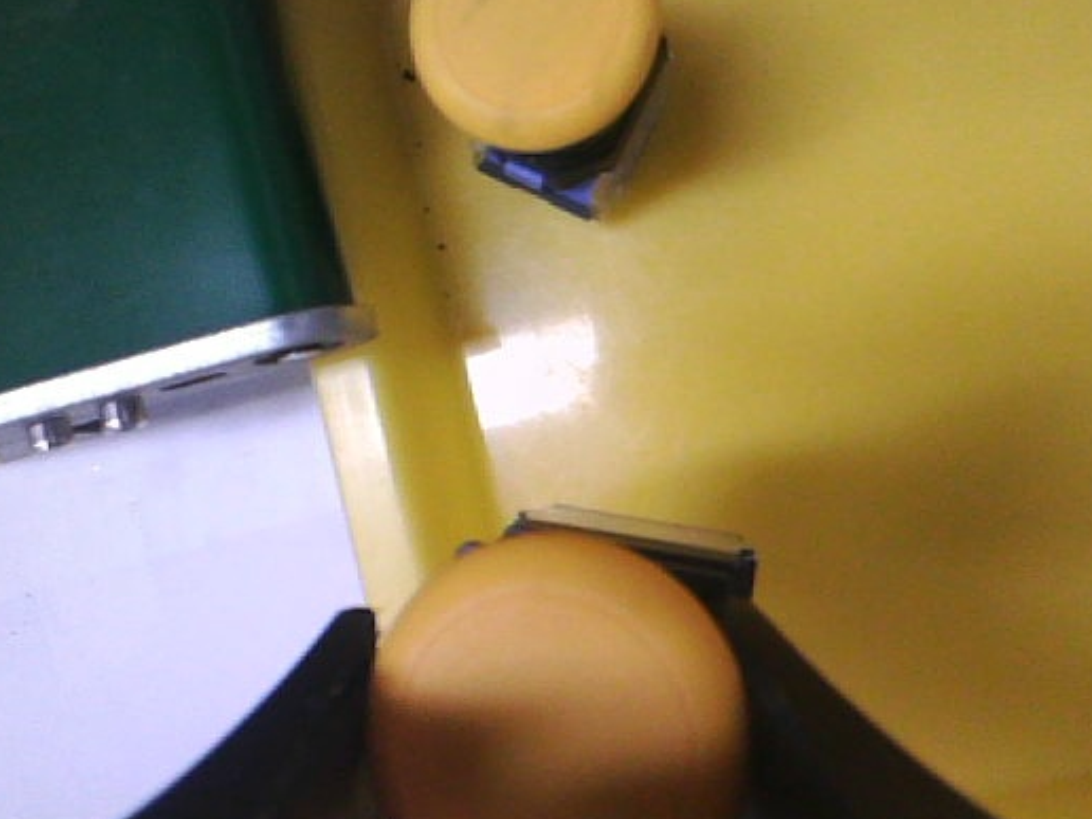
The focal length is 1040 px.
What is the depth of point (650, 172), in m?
0.232
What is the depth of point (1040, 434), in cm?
22.1
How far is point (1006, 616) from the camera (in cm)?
22.3
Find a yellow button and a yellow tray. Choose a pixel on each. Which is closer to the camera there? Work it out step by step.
Yellow button: pixel (536, 13), depth ≈ 16.0 cm
Yellow tray: pixel (889, 326), depth ≈ 22.5 cm
Depths: 16.0 < 22.5
Answer: yellow button
